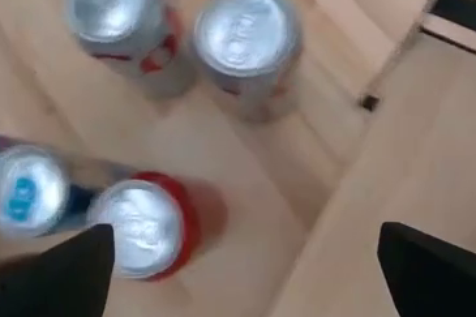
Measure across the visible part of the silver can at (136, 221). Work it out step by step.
True span ≈ 5.5 cm
Edges: (116, 184), (164, 270)
Span in pixels = √((164 - 116)² + (270 - 184)²) = 98 px
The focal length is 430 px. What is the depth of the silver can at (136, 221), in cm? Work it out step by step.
Depth = focal length × true span / span in pixels = 430 × 5.5 / 98 = 24.1 cm
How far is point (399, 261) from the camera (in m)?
0.10
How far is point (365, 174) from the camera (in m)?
0.19
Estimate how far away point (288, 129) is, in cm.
34.3
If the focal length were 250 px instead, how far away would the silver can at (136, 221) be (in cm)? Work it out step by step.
Depth = focal length × true span / span in pixels = 250 × 5.5 / 98 = 14.0 cm
